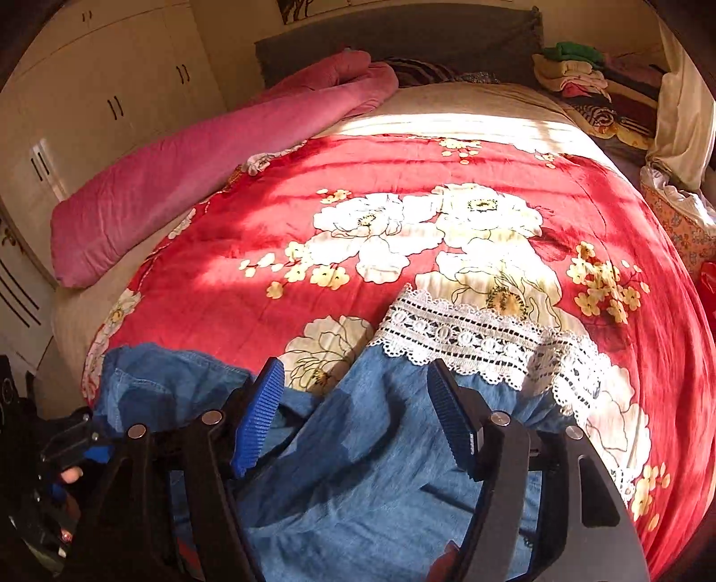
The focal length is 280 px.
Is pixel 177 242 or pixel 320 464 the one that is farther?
pixel 177 242

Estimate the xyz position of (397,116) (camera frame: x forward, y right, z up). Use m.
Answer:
(0.707, 0.129, 0.547)

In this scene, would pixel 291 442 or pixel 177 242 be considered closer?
pixel 291 442

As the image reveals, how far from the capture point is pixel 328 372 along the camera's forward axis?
0.721 ft

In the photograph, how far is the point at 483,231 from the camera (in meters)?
0.287

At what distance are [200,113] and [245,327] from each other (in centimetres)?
284.9

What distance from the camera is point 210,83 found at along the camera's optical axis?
1871 mm

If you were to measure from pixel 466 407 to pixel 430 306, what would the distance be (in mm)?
151

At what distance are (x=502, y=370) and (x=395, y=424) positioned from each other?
85 mm

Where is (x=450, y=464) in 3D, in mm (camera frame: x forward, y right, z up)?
(137, 58, -104)

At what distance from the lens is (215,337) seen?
269 mm

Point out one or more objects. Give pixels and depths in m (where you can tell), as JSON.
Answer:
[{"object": "pink quilt", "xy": [179, 179], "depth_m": 0.523}, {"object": "denim", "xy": [367, 470], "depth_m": 0.135}, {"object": "lace hem", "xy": [475, 340]}]

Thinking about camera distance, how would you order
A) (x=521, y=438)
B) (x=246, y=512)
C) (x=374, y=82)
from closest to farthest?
(x=521, y=438), (x=246, y=512), (x=374, y=82)

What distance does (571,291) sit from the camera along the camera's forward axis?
21.4cm

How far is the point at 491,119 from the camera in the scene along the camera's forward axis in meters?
0.601

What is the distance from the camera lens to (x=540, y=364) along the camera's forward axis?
0.164 metres

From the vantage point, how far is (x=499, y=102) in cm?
76.2

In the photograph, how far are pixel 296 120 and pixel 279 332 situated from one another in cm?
66.8
